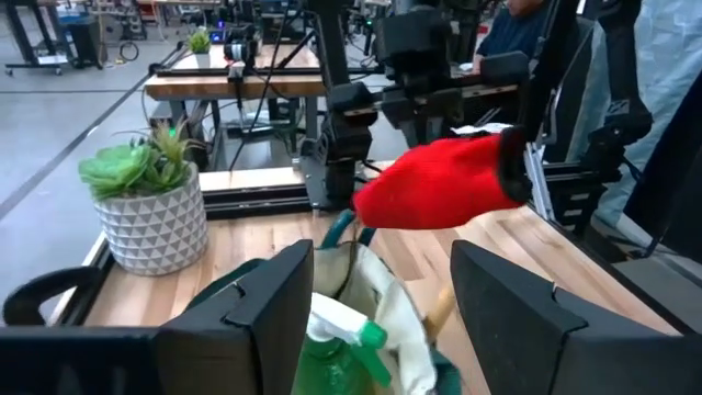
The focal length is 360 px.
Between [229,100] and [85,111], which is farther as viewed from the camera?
[85,111]

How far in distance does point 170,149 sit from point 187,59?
4.597ft

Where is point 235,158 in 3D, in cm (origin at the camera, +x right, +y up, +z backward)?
(-78.2, 27.8, -235.4)

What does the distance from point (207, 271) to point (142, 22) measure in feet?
20.19

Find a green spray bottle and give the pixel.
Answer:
[342,350]

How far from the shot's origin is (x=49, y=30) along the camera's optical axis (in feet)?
15.44

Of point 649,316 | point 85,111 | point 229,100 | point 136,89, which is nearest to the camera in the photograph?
point 649,316

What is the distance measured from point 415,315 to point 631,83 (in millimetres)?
765

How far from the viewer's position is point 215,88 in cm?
149.7

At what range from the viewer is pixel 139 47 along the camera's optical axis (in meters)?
5.33

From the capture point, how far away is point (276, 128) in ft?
9.45

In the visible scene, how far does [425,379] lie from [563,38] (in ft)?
2.01

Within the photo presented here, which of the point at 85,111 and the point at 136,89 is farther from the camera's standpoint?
the point at 136,89

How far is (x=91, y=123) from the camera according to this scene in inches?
130.70

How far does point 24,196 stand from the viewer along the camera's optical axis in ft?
7.35

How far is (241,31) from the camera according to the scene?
1438mm

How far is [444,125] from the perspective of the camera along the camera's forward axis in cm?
34.4

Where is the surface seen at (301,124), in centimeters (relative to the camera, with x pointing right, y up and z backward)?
(-44.5, 64.7, -303.3)
